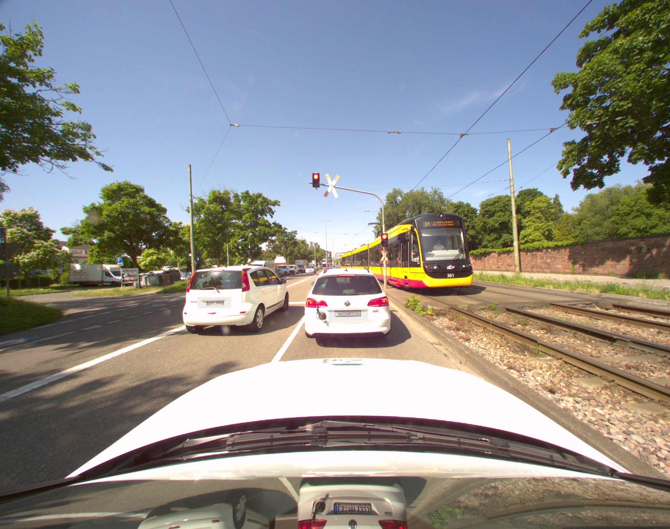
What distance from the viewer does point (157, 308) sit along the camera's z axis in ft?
34.6

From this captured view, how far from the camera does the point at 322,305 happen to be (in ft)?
15.8

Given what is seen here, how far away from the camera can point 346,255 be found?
39.2 meters

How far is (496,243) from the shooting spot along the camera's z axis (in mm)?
76606

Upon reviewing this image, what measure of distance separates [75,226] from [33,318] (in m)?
16.9

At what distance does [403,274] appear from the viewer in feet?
40.0

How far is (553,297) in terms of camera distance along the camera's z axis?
8469mm

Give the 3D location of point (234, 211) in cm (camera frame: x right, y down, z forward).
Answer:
(-1098, -534, 2615)

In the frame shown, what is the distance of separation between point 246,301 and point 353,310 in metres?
2.49

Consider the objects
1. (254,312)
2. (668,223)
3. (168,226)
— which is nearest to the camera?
(254,312)

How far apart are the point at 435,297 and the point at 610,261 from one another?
1194 cm

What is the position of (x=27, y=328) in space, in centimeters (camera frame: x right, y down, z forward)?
(-975, 203, 783)

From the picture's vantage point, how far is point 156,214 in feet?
75.7

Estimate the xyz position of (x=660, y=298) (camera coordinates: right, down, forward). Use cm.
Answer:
(891, 96, 696)

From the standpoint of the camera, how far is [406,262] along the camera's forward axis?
1151 cm

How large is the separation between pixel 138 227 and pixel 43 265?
61.9 ft

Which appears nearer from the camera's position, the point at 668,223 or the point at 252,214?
the point at 252,214

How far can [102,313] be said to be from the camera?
10.3m

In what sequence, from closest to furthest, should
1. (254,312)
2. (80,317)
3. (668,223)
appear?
(254,312) → (80,317) → (668,223)

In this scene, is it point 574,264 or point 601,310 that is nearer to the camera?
point 601,310

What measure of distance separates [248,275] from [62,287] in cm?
4366

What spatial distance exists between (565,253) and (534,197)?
81591 mm
